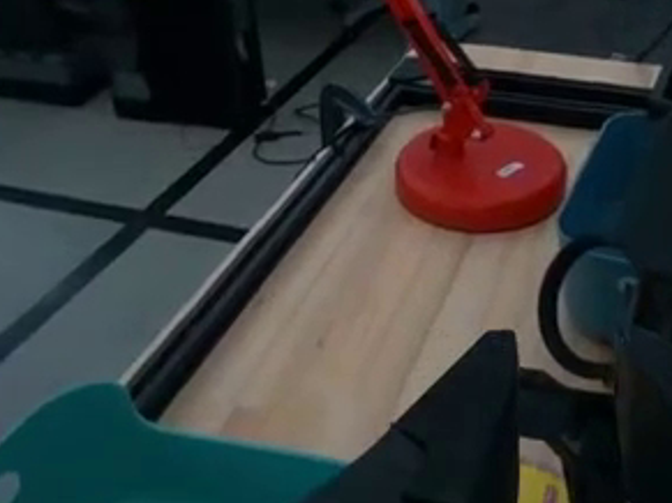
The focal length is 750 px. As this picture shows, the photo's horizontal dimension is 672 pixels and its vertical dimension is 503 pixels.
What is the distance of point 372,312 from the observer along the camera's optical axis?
0.524 m

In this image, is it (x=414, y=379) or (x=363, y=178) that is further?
(x=363, y=178)

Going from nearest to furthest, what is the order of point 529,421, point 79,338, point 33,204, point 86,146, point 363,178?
point 529,421 < point 363,178 < point 79,338 < point 33,204 < point 86,146

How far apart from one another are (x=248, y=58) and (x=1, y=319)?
1.101m

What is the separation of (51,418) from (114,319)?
151.6 centimetres

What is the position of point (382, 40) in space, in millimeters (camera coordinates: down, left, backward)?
(-880, -200, -3118)

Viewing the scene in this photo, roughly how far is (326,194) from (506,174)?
0.153 metres

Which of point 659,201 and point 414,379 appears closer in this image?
point 659,201

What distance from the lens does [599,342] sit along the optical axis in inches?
18.53

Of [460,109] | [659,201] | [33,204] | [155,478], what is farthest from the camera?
[33,204]

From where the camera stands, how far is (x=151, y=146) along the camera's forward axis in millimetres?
2518

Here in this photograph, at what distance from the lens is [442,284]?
0.539 m

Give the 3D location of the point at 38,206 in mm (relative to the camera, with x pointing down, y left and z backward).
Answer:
(-128, 806, -2273)

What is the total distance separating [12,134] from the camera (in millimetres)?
2644

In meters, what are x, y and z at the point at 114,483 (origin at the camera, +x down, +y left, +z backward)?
(0.116, 0.108, -0.405)

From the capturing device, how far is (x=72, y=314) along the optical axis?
6.133 feet

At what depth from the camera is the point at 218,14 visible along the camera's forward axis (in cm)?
236.8

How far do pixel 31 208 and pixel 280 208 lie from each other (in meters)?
1.832

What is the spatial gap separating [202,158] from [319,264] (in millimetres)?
1912

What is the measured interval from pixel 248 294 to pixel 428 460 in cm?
48.4

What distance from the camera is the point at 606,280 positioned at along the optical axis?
42.7 centimetres

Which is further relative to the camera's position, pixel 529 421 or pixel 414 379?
pixel 414 379

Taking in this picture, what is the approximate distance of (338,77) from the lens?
283.2 centimetres
